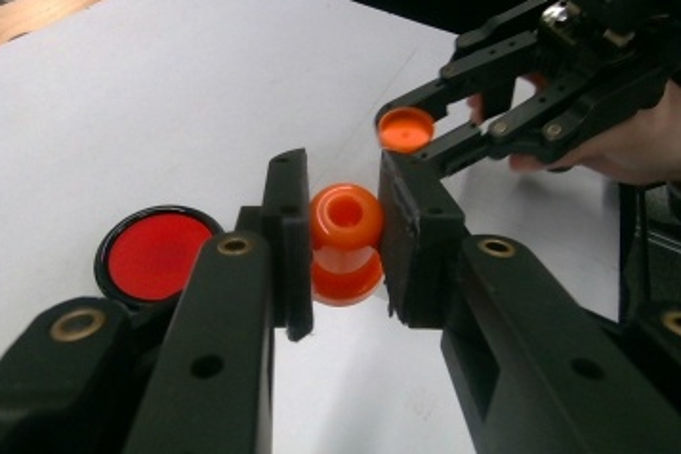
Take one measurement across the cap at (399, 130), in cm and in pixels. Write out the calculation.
True size ≈ 2.7 cm
Opposite edges: (378, 130), (433, 130)
Size in pixels = 433 - 378 = 55 px
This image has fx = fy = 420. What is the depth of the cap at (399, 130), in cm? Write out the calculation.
Depth = focal length × true size / size in pixels = 420 × 2.7 / 55 = 20.6 cm
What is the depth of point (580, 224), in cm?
28.6
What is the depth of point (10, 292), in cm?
20.9
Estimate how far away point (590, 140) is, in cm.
20.3
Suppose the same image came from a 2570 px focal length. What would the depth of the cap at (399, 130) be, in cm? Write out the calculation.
Depth = focal length × true size / size in pixels = 2570 × 2.7 / 55 = 126.2 cm
